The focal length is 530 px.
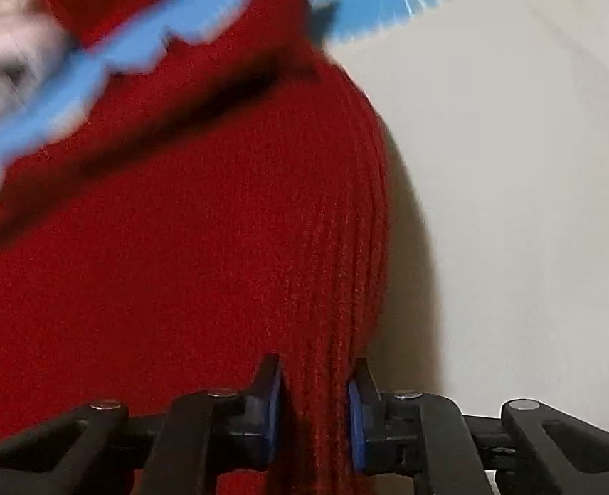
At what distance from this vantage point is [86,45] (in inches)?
38.92

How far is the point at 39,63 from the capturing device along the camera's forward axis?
945 millimetres

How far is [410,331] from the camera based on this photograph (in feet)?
0.72

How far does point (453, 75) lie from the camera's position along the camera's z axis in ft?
1.07

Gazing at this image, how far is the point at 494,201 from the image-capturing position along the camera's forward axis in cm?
24.2

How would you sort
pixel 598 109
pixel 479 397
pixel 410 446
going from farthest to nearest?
pixel 598 109, pixel 479 397, pixel 410 446

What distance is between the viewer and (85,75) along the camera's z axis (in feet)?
3.00

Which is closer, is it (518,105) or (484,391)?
(484,391)

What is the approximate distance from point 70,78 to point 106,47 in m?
0.10

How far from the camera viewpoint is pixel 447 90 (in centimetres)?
31.8

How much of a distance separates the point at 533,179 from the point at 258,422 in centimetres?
19.5

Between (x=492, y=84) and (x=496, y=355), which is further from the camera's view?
(x=492, y=84)

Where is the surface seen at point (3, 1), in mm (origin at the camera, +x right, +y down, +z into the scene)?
(-648, -526, 924)

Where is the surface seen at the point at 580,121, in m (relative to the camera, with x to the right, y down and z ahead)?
(0.142, -0.066, 0.245)

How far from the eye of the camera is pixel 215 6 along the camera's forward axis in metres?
0.76

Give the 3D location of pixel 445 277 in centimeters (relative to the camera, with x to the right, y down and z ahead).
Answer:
(6.2, 1.3, 22.9)

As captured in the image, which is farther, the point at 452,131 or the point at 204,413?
the point at 452,131

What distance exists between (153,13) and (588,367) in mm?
1021

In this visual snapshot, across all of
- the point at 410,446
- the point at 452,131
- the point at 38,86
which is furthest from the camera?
the point at 38,86

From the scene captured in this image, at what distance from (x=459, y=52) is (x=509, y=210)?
6.21 inches

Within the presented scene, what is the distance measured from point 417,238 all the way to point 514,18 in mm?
202

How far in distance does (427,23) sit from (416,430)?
14.70 inches

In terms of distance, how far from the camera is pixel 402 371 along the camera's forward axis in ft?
0.69
